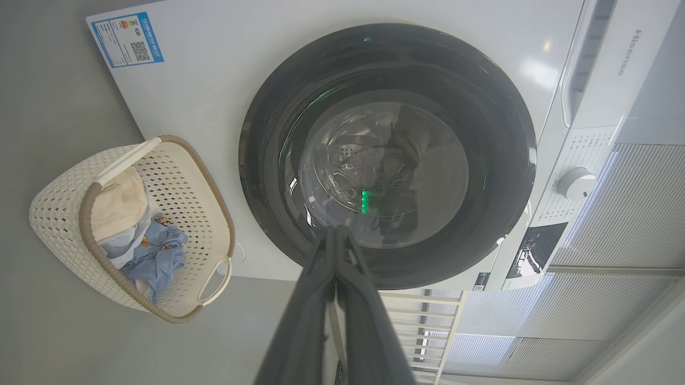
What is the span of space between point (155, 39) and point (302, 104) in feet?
0.78

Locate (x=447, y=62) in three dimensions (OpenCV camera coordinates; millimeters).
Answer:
(134, -157, 330)

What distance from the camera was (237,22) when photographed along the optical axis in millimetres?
352

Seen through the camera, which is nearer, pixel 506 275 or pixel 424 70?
pixel 424 70

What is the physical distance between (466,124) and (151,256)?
0.57m

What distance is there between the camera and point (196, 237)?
564 mm

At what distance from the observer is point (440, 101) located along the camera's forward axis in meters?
0.39

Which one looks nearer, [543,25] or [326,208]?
[543,25]

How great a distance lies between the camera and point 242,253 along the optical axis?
2.083 ft

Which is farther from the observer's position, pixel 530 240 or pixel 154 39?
pixel 530 240

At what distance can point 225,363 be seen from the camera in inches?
29.76

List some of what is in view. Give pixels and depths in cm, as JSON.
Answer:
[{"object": "basket", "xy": [59, 214], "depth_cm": 30.9}, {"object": "washing machine", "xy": [214, 80], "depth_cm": 40.2}, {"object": "clothes", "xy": [155, 256], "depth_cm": 45.8}]

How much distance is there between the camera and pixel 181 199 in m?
0.53

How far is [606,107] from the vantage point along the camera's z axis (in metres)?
0.36

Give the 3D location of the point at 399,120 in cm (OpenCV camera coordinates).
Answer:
(9.6, -11.0, 43.7)

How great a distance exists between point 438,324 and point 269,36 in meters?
2.15

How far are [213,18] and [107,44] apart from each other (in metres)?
0.19

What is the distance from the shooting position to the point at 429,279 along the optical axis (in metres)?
0.52
